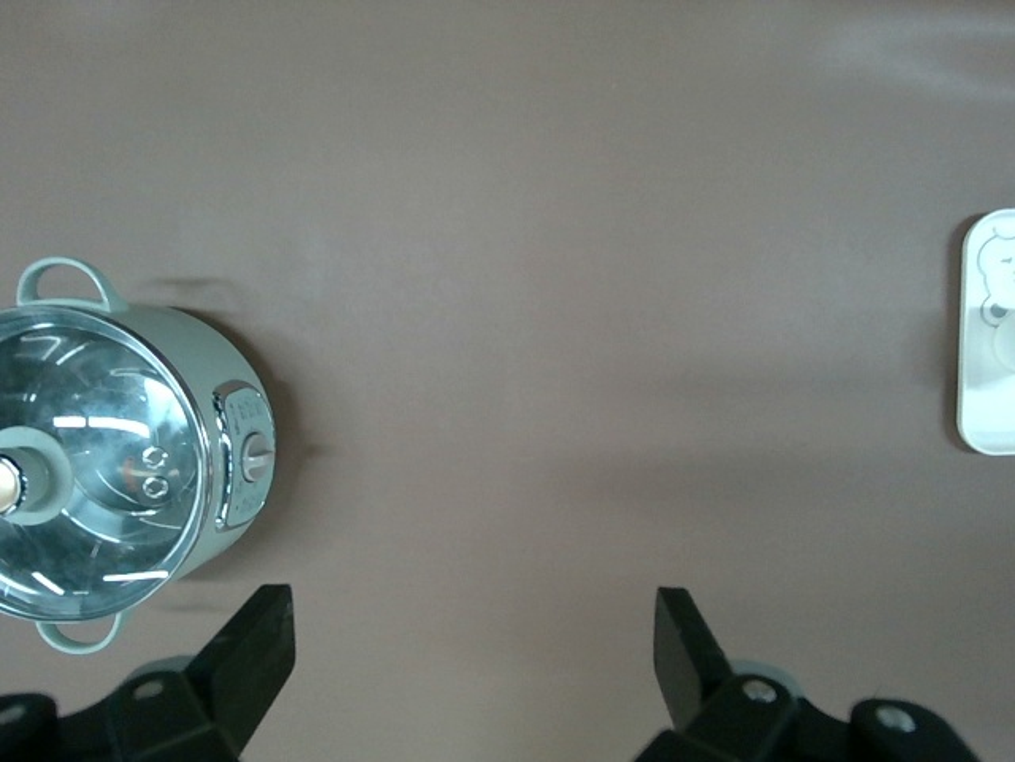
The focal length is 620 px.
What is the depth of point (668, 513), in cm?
58.4
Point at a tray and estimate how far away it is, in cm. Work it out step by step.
Position in the image: (984, 423)
Edges: (985, 215), (985, 454)
Span in pixels = 454 - 215 = 239 px
Actual span ≈ 21.6 cm
Depth = focal length × actual span / span in pixels = 620 × 21.6 / 239 = 56.0 cm
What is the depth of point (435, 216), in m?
0.566
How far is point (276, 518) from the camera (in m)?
0.596
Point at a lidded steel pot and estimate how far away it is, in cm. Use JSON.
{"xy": [110, 462], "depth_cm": 52.5}
